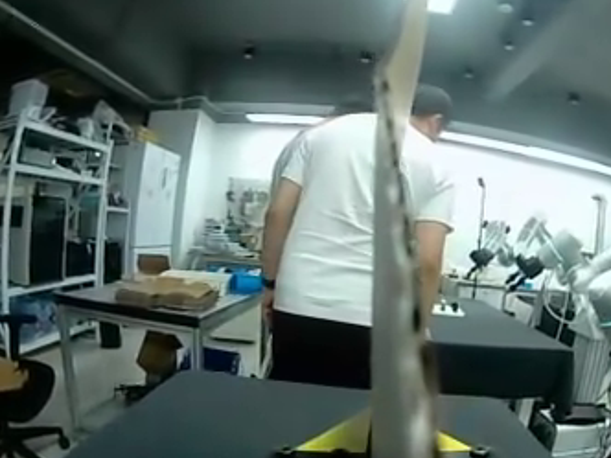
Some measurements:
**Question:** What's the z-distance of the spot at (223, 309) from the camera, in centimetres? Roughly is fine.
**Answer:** Maybe 157 cm.

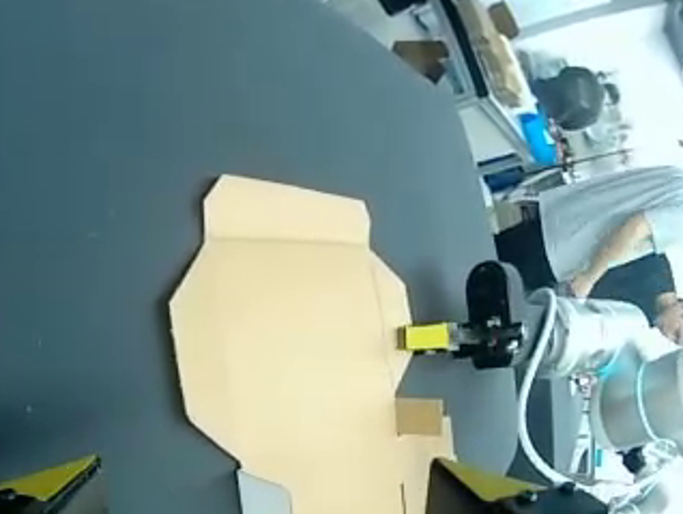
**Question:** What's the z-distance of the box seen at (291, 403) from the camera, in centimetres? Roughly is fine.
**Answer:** Maybe 30 cm.

